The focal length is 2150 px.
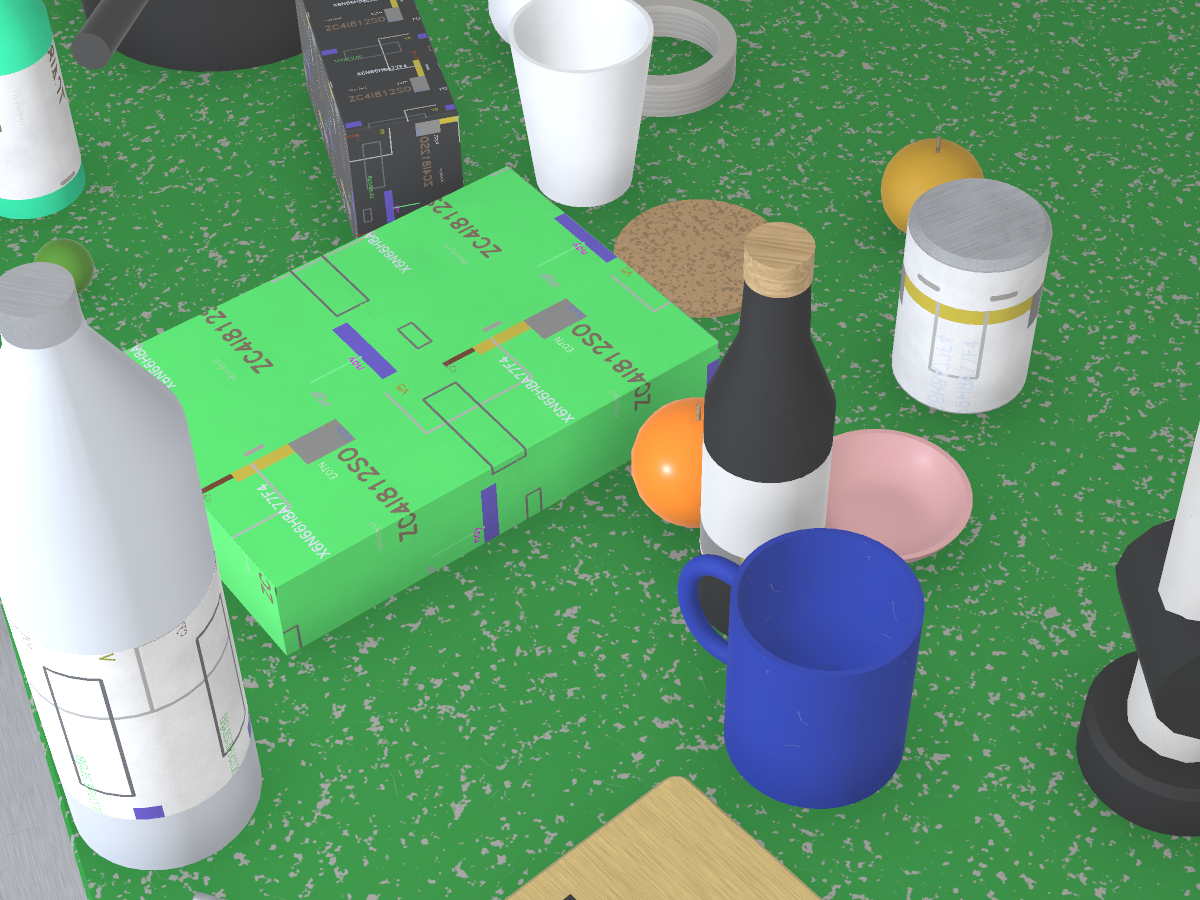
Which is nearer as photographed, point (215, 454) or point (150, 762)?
point (150, 762)

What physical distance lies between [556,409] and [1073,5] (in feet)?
1.801

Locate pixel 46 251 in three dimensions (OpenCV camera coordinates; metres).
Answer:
(-0.314, -0.113, 1.223)

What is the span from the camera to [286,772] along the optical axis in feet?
3.311

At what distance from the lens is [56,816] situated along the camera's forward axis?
72.37 inches

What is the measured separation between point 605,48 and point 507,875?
537 mm

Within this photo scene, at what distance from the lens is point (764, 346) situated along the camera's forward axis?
937mm

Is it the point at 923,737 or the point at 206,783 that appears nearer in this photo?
the point at 206,783

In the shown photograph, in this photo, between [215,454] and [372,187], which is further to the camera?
[372,187]

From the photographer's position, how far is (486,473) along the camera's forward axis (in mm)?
1073

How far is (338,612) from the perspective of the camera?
1.062 meters

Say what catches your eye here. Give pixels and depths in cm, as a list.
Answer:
- coaster (691,253): 125.8 cm
- cup (582,104): 122.8 cm

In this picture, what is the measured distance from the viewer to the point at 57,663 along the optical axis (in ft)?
2.854

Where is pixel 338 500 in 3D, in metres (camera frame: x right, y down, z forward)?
(-0.128, 0.025, 1.058)

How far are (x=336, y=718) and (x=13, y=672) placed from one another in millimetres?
1004

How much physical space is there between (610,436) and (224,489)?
0.201 metres

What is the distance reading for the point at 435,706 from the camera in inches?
40.75

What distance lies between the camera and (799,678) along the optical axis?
926mm
